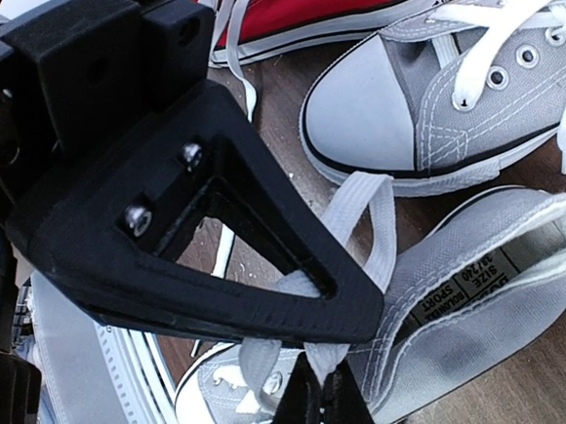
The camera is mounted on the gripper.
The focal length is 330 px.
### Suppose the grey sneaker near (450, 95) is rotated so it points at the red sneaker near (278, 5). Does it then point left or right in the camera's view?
left

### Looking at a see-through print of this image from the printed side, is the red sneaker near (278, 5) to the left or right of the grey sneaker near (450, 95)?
left

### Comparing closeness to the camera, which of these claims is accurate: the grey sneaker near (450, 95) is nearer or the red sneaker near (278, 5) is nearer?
the grey sneaker is nearer

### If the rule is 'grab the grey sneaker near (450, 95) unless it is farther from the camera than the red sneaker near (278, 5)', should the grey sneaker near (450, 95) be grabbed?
yes

